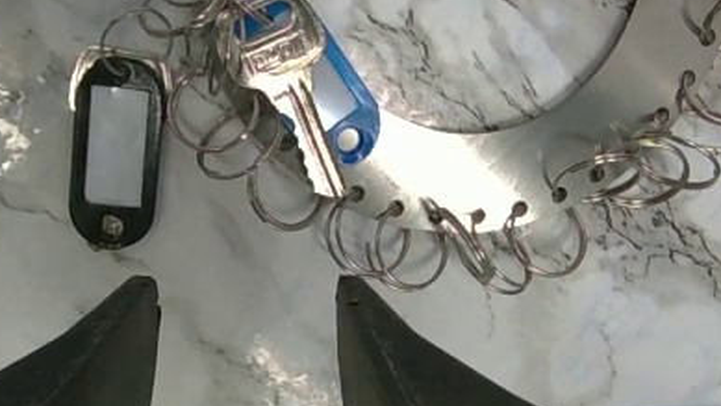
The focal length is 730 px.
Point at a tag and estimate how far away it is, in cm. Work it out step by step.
Pixel: (117, 89)
Opposite edges: (105, 247), (122, 53)
Size in pixels = √((122 − 105)² + (247 − 53)²) = 195 px
True size ≈ 4.9 cm
Depth = focal length × true size / size in pixels = 730 × 4.9 / 195 = 18.3 cm
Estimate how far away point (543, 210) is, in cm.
19.8
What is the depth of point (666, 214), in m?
0.203
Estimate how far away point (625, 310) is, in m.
0.209
